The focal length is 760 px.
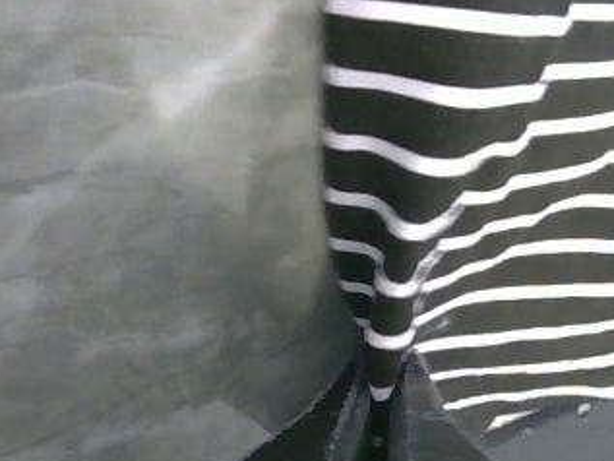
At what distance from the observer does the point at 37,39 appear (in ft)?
0.30

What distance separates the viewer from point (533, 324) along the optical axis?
16.3cm

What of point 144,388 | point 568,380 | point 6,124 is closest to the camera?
point 6,124

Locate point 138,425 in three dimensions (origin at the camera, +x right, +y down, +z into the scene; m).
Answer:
(-0.027, 0.031, 0.125)

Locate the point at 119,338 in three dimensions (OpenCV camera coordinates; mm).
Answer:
(-27, 16, 115)

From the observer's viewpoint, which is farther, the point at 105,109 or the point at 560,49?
the point at 560,49

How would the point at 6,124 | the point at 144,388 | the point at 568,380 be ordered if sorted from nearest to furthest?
1. the point at 6,124
2. the point at 144,388
3. the point at 568,380

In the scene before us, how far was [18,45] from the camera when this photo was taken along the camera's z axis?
90 millimetres

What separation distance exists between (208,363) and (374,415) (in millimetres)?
32

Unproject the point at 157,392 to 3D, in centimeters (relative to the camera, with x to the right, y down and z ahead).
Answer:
(-2.4, 2.6, 12.4)

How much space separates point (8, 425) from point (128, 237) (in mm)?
32

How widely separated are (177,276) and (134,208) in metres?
0.01

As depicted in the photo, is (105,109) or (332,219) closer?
(105,109)

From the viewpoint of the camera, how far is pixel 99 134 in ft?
0.33

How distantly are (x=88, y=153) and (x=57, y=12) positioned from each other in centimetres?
1.8

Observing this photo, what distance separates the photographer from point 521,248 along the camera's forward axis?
0.15m

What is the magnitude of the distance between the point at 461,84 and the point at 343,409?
0.05 metres

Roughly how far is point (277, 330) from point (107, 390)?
2.9cm

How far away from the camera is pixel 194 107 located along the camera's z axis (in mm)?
105

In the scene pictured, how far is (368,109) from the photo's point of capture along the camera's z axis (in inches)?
4.43

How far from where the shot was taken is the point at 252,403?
137mm

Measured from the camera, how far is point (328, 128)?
0.383ft
